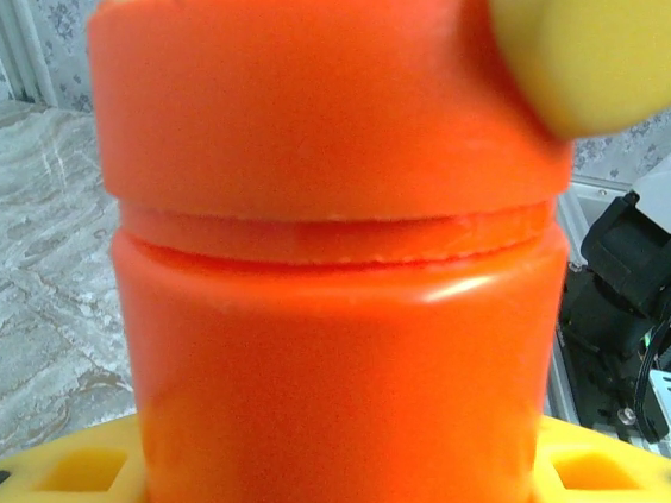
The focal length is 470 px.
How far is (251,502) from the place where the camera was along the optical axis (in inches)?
1.99

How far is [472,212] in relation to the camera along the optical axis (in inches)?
1.77

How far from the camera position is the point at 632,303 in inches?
14.31

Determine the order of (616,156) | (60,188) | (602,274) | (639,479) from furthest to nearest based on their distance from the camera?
(616,156) → (60,188) → (602,274) → (639,479)

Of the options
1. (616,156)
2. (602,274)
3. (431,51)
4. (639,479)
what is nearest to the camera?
(431,51)

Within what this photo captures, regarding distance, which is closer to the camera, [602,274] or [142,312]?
[142,312]

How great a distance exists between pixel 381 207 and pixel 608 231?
1.275ft

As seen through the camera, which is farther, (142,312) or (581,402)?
(581,402)

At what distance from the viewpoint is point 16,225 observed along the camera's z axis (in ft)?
1.547

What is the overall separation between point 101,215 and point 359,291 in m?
0.523

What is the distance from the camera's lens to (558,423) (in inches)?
3.01

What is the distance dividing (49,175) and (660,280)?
61.8cm

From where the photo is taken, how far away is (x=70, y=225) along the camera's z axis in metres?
0.481

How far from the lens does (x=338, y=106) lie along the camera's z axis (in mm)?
40

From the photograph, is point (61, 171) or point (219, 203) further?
point (61, 171)

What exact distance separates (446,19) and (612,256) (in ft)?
1.271

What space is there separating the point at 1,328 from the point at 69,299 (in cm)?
5.5

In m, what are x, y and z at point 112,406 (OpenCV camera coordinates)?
(-0.167, 0.116, 0.345)

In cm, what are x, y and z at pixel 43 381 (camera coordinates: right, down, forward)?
(-22.4, 9.9, 35.2)

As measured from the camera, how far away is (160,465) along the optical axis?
0.183 feet

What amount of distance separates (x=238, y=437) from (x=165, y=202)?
0.082ft

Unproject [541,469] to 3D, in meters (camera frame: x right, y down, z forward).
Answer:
(0.028, 0.030, 0.064)

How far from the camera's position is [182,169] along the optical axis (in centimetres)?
4.3
